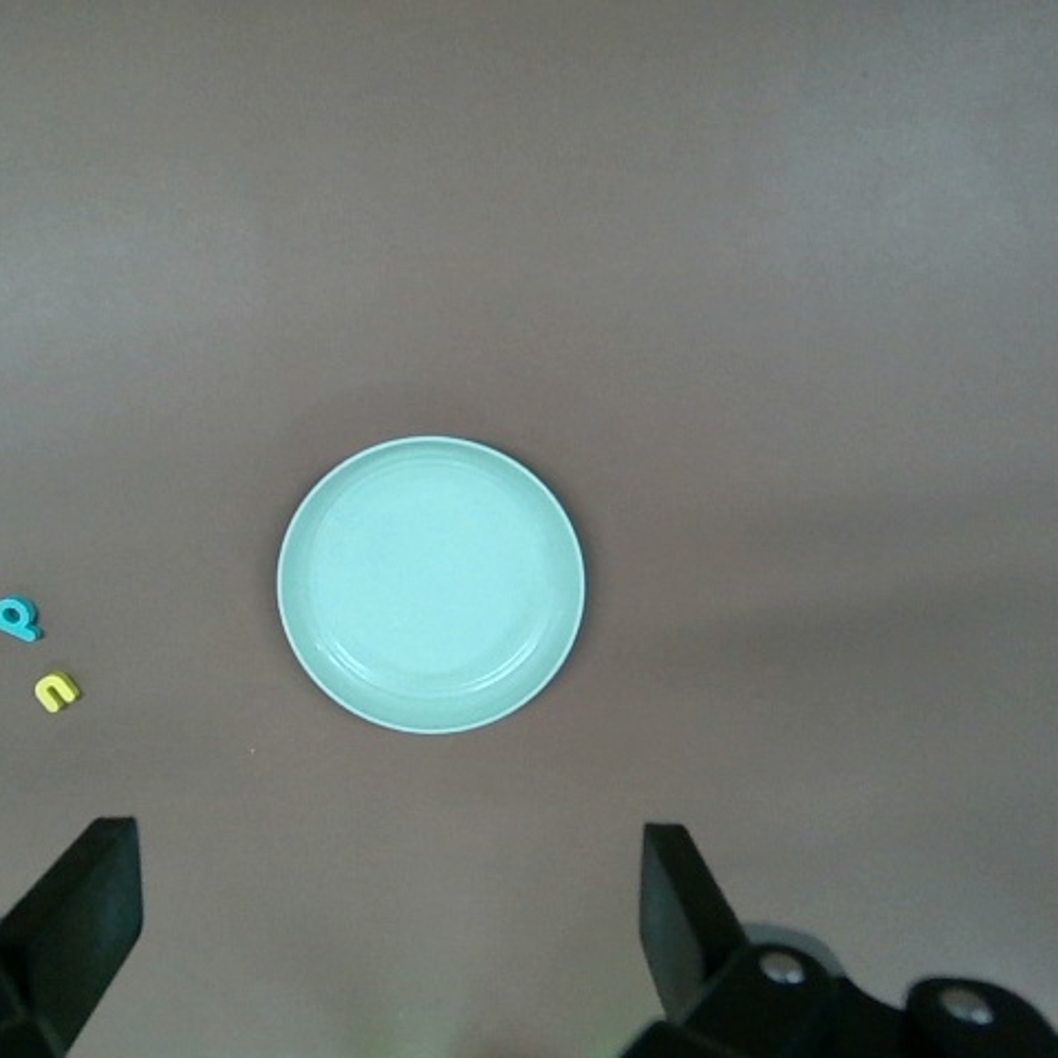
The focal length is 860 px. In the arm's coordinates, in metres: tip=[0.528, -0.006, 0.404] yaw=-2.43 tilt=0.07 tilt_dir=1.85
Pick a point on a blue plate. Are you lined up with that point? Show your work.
Blue plate: at (433, 578)
Going straight down, the gripper lands at: (449, 515)
Error right in the image ≈ -0.012 m
Error up in the image ≈ -0.043 m
Image right, in the arm's axes = (cos(yaw), sin(yaw)) = (cos(-2.43), sin(-2.43)) = (-0.757, -0.653)
Image up, in the arm's axes = (-sin(yaw), cos(yaw)) = (0.653, -0.757)
Move = error right * image right + error up * image up = -0.012 * (-0.757, -0.653) + (-0.043) * (0.653, -0.757) = (-0.019, 0.040) m
New position = tip + move = (0.528, -0.006) + (-0.019, 0.040) = (0.509, 0.034) m
Distance to move = sqrt((-0.019)^2 + 0.040^2) = 0.044 m
Lined up (within 0.02 m)? 0.044 >= 0.02, so no
